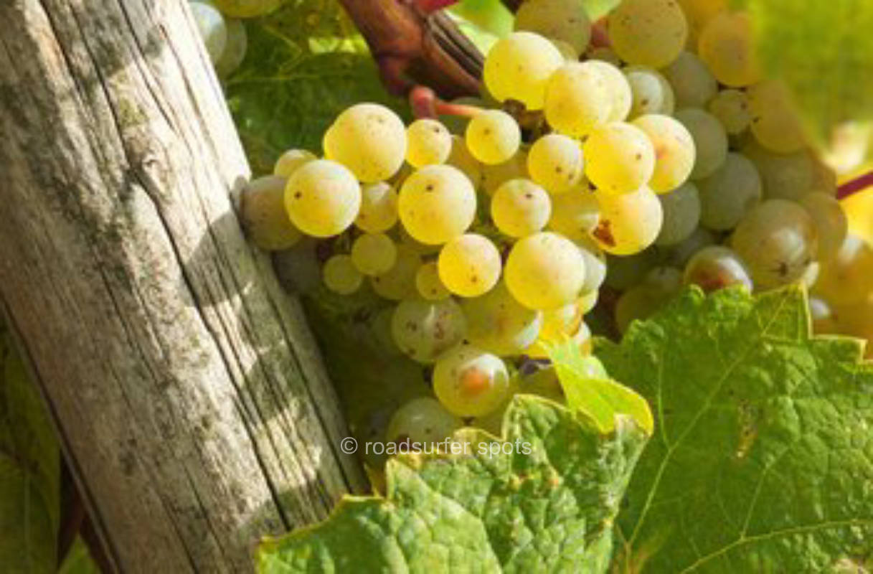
Can you tell how far the ripe grape at (437, 204) is from the camera? Around 326 mm
How far off is the yellow grape at (367, 141) from whoever took this picture? Around 328 mm
Need depth of the green leaf at (483, 503) from the camera. Around 319 mm
How far back from the lens is the green grape at (776, 242)? Around 369 mm
